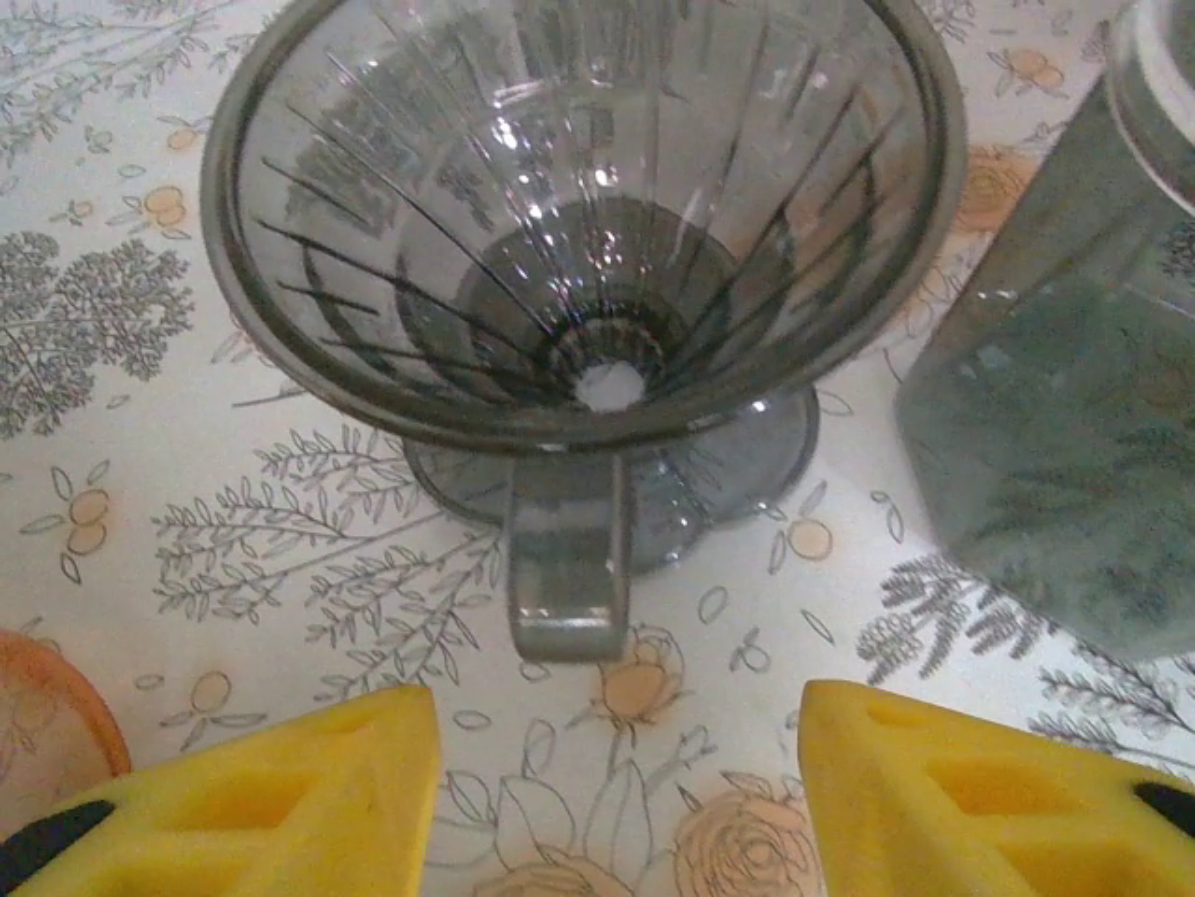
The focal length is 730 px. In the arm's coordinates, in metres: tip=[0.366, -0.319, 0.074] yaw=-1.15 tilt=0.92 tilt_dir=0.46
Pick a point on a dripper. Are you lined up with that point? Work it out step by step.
Dripper: pixel (579, 243)
Going straight down, the gripper lands at: (631, 749)
Gap right in the image ≈ -0.007 m
Gap up in the image ≈ 0.091 m
Image right, in the arm's axes = (cos(yaw), sin(yaw)) = (cos(-1.15), sin(-1.15)) = (0.408, -0.913)
Image up, in the arm's axes = (-sin(yaw), cos(yaw)) = (0.913, 0.408)
Move = gap right * image right + gap up * image up = -0.007 * (0.408, -0.913) + 0.091 * (0.913, 0.408) = (0.080, 0.044) m
New position = tip + move = (0.366, -0.319) + (0.080, 0.044) = (0.446, -0.275) m
Length of the move = sqrt(0.080^2 + 0.044^2) = 0.091 m
Lined up (within 0.02 m)? 0.091 >= 0.02, so no
